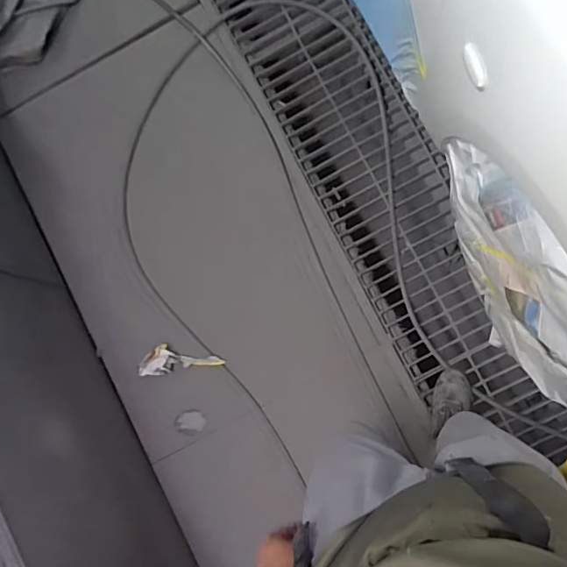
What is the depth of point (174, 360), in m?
1.376
